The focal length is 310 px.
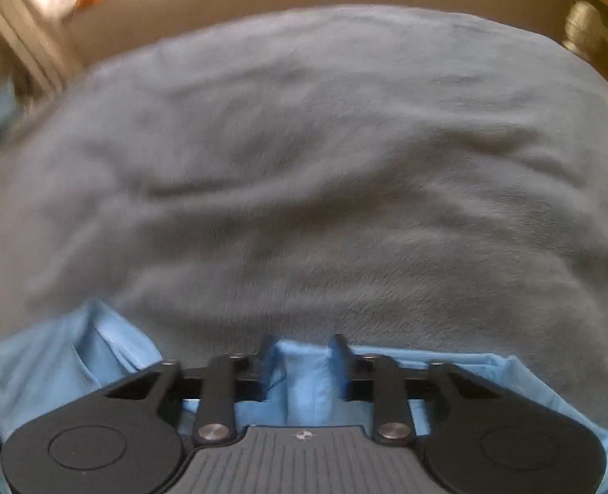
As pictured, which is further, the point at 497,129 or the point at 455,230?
the point at 497,129

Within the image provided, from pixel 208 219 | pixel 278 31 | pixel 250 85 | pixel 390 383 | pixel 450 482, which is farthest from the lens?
pixel 278 31

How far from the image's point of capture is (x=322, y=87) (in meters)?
0.29

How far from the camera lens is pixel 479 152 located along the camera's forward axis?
22.4 cm

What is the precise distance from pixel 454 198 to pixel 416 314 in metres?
0.10

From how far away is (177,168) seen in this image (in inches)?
10.30

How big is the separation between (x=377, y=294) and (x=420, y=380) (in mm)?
103

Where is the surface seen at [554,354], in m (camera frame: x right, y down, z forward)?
(0.166, 0.067, 0.145)

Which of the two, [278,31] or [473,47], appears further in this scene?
[278,31]

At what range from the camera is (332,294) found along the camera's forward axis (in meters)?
0.19

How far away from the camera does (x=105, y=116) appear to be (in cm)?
35.4

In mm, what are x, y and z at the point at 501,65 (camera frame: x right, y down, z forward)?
(255, -244, 291)

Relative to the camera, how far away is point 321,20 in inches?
15.39

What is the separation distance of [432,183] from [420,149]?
0.04 metres

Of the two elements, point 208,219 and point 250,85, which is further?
point 250,85

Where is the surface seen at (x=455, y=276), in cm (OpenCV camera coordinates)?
(9.8, 1.8, 18.2)

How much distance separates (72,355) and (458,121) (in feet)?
1.27

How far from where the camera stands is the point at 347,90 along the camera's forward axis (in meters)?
0.28

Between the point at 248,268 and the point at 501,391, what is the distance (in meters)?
0.17

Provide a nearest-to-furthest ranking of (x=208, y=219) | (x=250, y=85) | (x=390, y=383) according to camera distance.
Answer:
(x=390, y=383)
(x=208, y=219)
(x=250, y=85)

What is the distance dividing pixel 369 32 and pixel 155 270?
15.80 inches

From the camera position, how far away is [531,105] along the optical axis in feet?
0.82

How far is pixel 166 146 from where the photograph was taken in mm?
282
